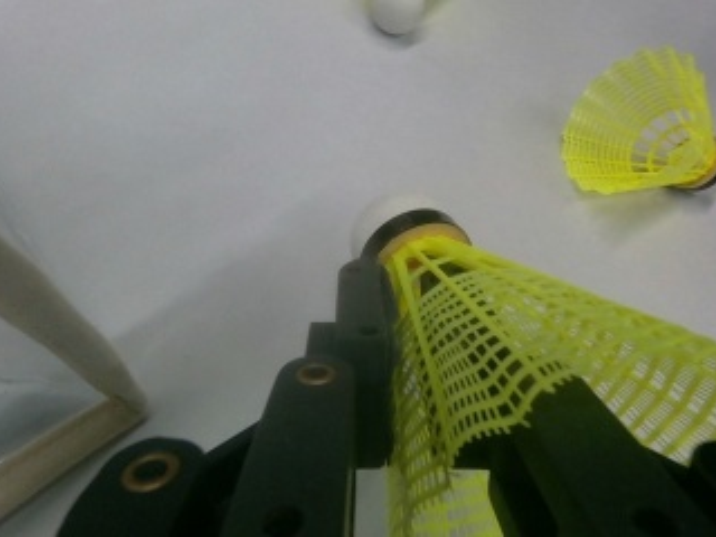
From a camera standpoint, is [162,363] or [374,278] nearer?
[374,278]

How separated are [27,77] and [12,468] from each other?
14.6cm

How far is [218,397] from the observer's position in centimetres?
14.2

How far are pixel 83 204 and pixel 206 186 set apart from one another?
0.135 feet

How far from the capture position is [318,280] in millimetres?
170

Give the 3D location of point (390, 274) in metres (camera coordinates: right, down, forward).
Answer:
(0.007, 0.001, 0.103)

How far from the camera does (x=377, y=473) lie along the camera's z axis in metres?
0.13

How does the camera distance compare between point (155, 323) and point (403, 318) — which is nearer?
point (403, 318)

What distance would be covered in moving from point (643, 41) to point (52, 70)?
0.34 metres

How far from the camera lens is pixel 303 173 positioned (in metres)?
0.19

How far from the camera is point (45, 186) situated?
0.16 m

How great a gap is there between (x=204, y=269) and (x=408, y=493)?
110mm

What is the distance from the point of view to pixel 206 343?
0.489ft

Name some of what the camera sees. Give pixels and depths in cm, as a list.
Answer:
- skirt [506, 359]: 7.2 cm

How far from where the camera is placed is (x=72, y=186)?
0.536ft

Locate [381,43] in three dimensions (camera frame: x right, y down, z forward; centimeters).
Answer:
(1.2, -11.6, 24.8)

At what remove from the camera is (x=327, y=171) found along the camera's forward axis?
0.20m

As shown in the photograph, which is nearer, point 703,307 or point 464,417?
point 464,417
